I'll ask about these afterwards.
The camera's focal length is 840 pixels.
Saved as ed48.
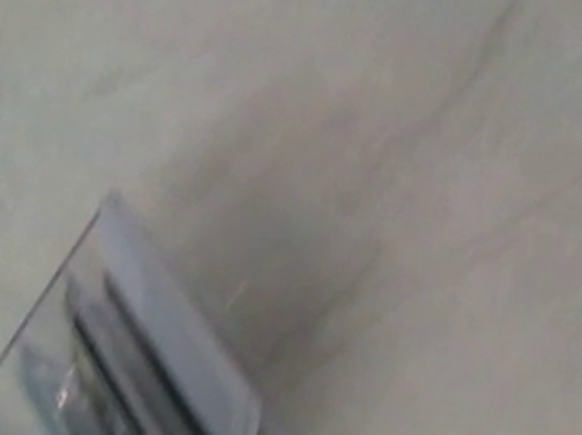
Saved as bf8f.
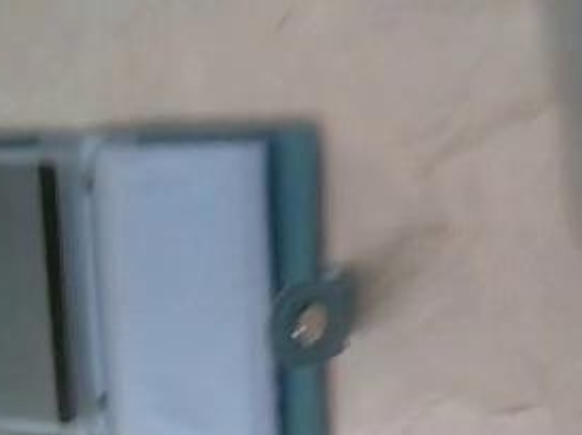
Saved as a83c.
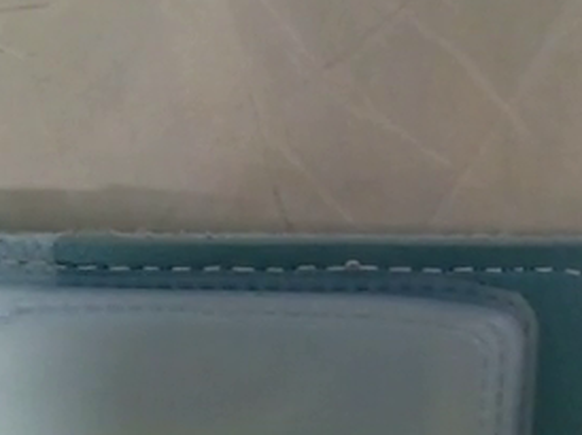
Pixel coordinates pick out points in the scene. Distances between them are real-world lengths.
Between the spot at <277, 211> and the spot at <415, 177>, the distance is 1.4 cm.
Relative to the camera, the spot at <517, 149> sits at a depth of 7.8 cm.
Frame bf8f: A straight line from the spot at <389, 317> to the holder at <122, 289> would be 8.5 cm long.
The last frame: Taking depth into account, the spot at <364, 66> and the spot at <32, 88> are 3.3 cm apart.
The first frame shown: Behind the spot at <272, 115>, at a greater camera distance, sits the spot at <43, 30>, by 8.1 cm.
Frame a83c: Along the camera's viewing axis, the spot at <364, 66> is 7.8 cm out.
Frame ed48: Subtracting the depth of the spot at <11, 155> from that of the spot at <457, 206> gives -12.1 cm.
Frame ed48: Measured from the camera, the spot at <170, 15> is 37.0 cm away.
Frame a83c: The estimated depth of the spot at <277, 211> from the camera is 8.4 cm.
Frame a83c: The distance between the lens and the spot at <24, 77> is 8.5 cm.
